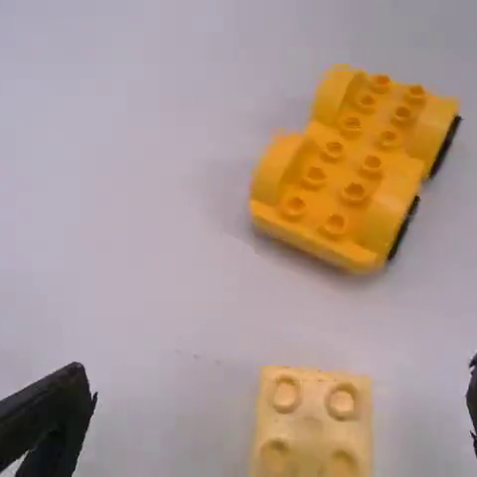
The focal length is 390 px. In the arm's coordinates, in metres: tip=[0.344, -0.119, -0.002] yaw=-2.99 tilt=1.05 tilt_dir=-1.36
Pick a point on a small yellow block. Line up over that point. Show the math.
Small yellow block: at (312, 427)
Going straight down, the gripper lands at: (286, 397)
Offset right in the image: about 0.007 m
Offset up in the image: about -0.008 m
Image right, in the arm's axes = (cos(yaw), sin(yaw)) = (cos(-2.99), sin(-2.99)) = (-0.989, -0.151)
Image up, in the arm's axes = (-sin(yaw), cos(yaw)) = (0.151, -0.989)
Move = offset right * image right + offset up * image up = 0.007 * (-0.989, -0.151) + (-0.008) * (0.151, -0.989) = (-0.008, 0.007) m
New position = tip + move = (0.344, -0.119) + (-0.008, 0.007) = (0.336, -0.112) m
Distance to move = sqrt((-0.008)^2 + 0.007^2) = 0.011 m
Lined up before the move (within 0.02 m)? 0.011 < 0.02, so yes
